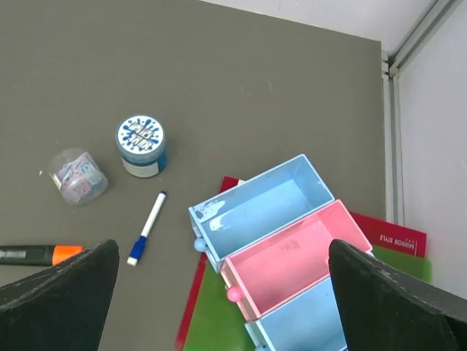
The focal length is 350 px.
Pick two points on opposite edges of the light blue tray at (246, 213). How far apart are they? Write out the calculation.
Real span ≈ 18.3 cm
Edge pixels: (194, 245), (315, 171)
Apparent span = sqrt((315 - 194)^2 + (245 - 171)^2) = 142 px
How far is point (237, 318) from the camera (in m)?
0.456
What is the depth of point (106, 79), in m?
0.570
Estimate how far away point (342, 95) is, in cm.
62.4
